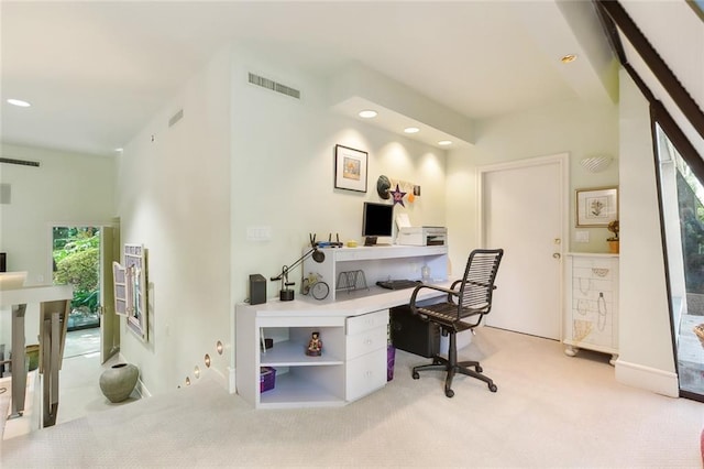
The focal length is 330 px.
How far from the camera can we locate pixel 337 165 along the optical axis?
3133 mm

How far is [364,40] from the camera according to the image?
7.89ft

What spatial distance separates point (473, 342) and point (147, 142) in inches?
183

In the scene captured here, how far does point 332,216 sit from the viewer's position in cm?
314

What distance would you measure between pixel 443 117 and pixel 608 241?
207 centimetres

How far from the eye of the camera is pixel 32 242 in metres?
5.07

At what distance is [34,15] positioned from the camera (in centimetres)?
210

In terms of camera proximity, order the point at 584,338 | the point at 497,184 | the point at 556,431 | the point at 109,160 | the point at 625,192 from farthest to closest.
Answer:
the point at 109,160 → the point at 497,184 → the point at 584,338 → the point at 625,192 → the point at 556,431

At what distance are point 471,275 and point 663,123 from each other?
62.2 inches

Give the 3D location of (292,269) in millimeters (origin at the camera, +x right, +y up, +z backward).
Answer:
(-515, -298, -2793)

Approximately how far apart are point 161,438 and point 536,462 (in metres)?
2.07

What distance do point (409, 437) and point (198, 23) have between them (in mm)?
2981

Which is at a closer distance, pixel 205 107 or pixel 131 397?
pixel 205 107

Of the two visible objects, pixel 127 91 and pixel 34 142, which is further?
pixel 34 142

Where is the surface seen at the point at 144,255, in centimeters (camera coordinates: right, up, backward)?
(-263, -27, -412)

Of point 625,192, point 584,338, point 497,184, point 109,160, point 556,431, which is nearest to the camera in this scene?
point 556,431

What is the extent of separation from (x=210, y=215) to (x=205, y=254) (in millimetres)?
359

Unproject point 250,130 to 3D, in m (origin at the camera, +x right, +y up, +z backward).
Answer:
(-0.79, 0.81, -2.53)

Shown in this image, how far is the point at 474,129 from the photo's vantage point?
13.9 ft

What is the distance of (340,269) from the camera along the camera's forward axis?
3221 mm

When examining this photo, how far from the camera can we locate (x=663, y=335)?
2453 mm

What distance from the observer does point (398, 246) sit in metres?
3.47
